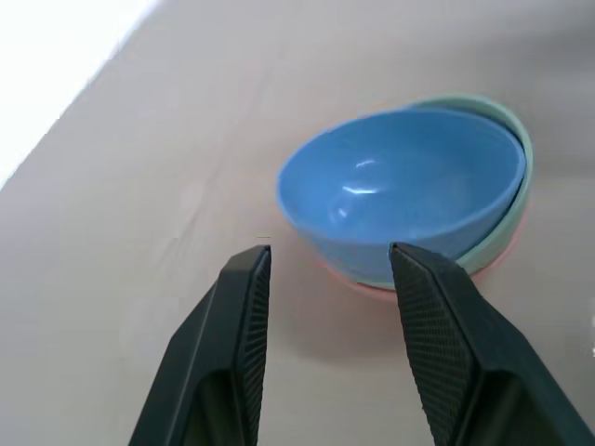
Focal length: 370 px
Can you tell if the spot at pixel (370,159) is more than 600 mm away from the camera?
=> No.
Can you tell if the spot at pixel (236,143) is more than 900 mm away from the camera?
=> No.
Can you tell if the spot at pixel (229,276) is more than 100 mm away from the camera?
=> No.
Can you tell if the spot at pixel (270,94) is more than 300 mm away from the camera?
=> Yes.
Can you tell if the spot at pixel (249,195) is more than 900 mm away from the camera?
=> No.
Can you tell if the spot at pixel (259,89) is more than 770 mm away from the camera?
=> No.
